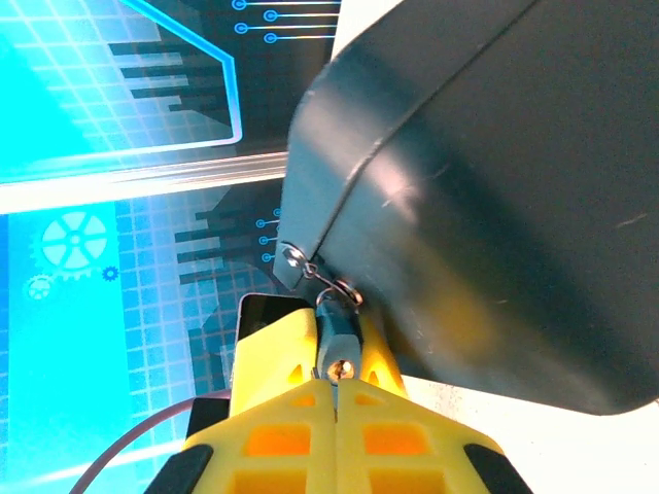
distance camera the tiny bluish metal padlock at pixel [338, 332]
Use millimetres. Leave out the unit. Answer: 112
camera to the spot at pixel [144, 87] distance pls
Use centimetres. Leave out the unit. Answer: 60.2
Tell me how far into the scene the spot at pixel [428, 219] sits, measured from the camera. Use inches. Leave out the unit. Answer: 2.7
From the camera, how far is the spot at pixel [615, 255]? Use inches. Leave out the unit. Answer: 2.5
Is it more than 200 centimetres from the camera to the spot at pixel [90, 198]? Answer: No
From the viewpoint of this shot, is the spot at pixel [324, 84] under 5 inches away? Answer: Yes
